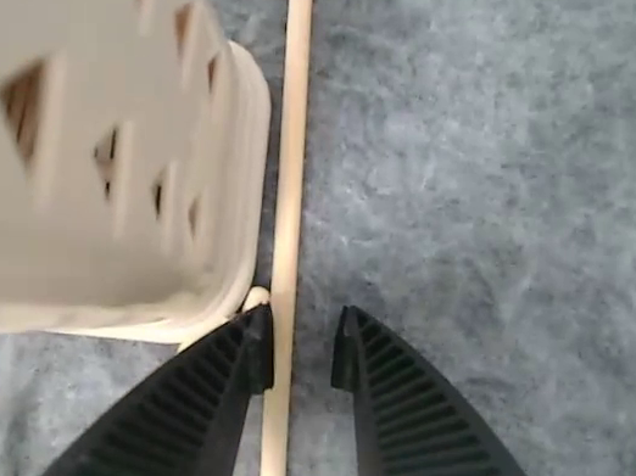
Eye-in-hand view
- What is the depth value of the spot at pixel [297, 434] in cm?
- 12.5 centimeters
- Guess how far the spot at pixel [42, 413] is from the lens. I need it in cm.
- 13.1 centimeters
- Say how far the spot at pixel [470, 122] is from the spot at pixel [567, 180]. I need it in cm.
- 2.5 centimeters
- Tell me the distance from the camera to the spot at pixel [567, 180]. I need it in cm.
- 12.5 centimeters
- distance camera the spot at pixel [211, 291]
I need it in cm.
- 11.4 centimeters
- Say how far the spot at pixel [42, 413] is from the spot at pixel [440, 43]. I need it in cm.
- 13.0 centimeters
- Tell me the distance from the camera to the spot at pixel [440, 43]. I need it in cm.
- 13.2 centimeters
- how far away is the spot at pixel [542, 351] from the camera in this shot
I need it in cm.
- 12.1 centimeters
